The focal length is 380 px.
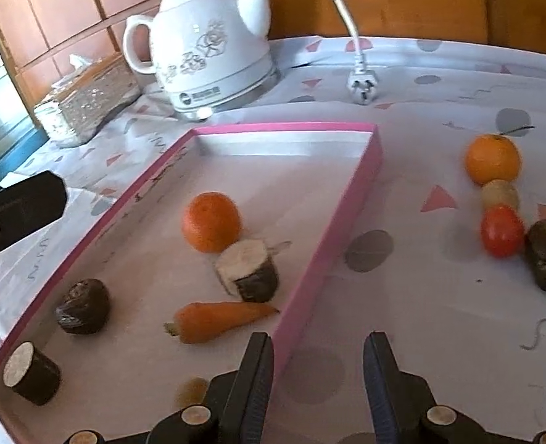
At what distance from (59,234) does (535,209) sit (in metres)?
0.429

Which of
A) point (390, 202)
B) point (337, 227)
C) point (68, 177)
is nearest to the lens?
point (337, 227)

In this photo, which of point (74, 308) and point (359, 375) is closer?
point (359, 375)

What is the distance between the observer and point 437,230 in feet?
0.702

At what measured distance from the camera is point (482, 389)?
0.454ft

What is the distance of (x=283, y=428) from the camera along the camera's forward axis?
153 mm

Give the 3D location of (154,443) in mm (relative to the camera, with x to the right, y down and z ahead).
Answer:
(-25, 44, 65)

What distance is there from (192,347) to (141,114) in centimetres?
46.1

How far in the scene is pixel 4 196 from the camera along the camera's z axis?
0.102 meters

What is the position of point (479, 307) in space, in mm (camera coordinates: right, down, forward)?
(105, 43, 169)

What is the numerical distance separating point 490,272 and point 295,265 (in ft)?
0.368

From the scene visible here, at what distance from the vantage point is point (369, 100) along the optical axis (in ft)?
1.203

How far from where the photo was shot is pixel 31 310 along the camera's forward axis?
229 millimetres

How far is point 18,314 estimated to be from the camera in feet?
0.909

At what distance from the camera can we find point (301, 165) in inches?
11.81

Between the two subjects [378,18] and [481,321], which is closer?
[481,321]

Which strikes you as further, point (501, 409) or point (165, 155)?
point (165, 155)

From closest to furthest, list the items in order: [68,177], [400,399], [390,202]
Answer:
1. [400,399]
2. [390,202]
3. [68,177]

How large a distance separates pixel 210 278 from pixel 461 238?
0.509ft

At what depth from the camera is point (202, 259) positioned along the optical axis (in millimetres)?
252

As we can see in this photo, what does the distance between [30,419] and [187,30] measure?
403 mm

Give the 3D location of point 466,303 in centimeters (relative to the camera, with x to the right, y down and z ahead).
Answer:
(9.8, 4.1, 17.3)

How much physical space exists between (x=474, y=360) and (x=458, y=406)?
25mm
